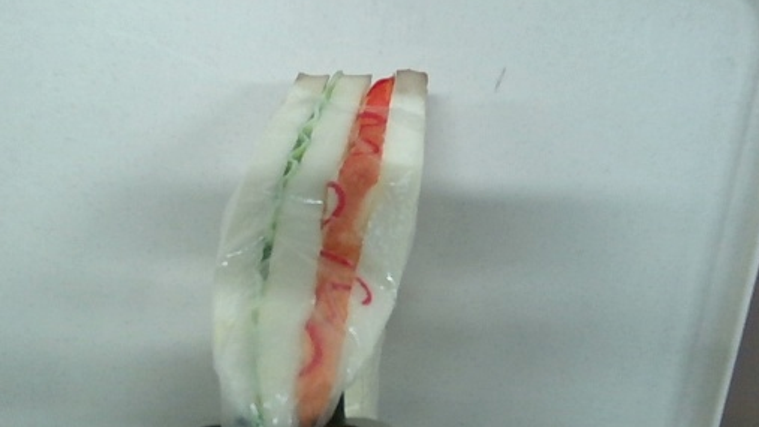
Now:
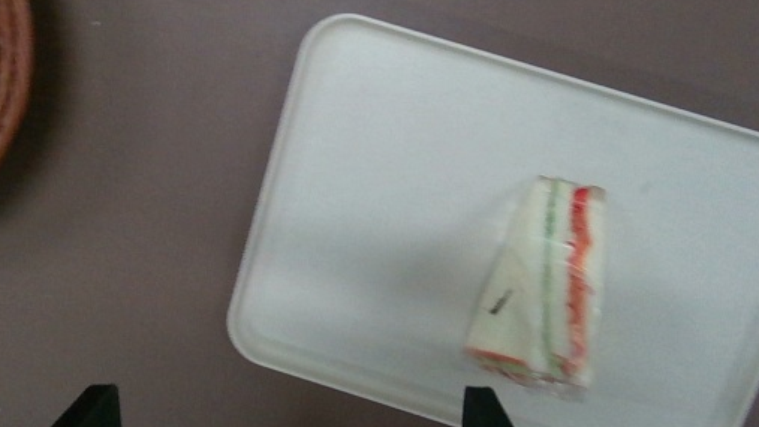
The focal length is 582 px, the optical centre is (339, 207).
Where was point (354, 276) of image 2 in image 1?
[27, 335]
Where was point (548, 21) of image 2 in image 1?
out of view
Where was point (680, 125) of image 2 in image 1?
out of view
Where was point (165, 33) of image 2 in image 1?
out of view
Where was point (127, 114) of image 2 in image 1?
out of view
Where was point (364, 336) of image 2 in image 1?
out of view
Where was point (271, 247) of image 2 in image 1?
out of view
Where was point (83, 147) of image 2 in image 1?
out of view
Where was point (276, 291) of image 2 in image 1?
out of view
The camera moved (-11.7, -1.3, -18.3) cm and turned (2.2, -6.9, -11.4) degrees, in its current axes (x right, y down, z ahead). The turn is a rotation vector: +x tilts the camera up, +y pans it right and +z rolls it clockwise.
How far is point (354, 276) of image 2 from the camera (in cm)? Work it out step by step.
Same point in image 1: (27, 335)
Lens distortion: small
Corrected for the turn = (27, 335) rotated by (-2.2, 6.9, 11.4) degrees = (90, 296)
Parallax in x = 90 − 354 = -264 px
Pixels from centre = 90 − 339 = -249 px
Depth = (focal length × move right − pixels from centre × move ahead) / parallax = (582 × (-11.7) − (-249) × (-18.3)) / (-264) = (-6809.4 − 4556.7) / (-264) = -11366.1 / (-264) = 43.1 cm
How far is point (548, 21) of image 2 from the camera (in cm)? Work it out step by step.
Same point in image 1: out of view, so can't triangulate
Depth by eye ≈ 39.3 cm
